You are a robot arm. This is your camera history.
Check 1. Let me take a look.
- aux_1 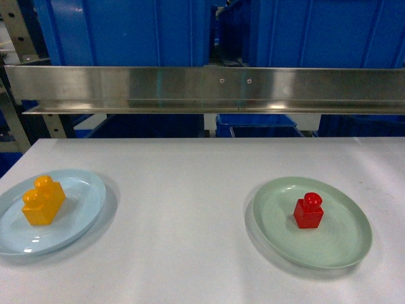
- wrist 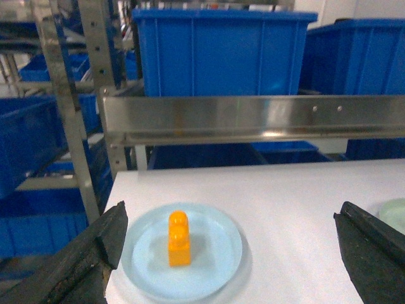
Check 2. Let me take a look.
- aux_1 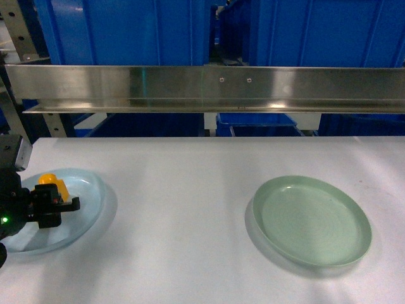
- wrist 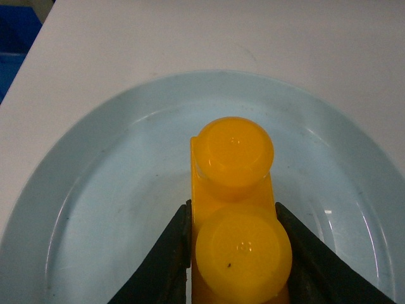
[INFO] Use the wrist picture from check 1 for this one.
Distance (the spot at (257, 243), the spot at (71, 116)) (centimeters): 51.5
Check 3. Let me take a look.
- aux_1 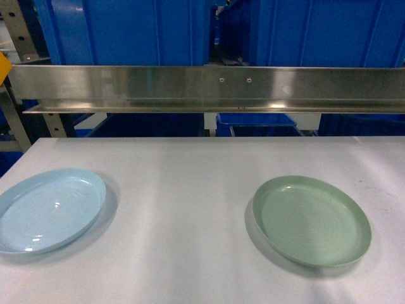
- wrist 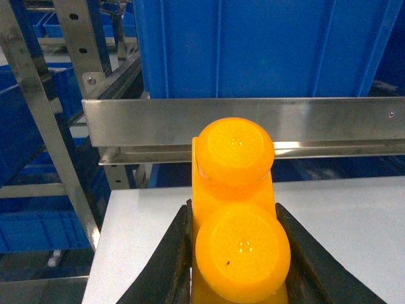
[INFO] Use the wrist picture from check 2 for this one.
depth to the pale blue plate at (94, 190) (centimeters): 13.3
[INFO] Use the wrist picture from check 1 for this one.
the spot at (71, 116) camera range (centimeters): 61.2
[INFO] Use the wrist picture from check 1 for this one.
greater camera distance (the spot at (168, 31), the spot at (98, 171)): spot at (98, 171)
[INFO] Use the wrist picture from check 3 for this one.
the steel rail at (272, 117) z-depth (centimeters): 35.5
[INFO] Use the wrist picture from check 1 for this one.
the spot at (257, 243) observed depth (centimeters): 41.0
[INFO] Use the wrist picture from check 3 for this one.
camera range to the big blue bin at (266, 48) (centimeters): 31.8
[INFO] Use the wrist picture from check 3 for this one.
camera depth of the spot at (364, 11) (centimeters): 30.7
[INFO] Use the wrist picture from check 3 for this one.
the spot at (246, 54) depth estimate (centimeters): 32.1
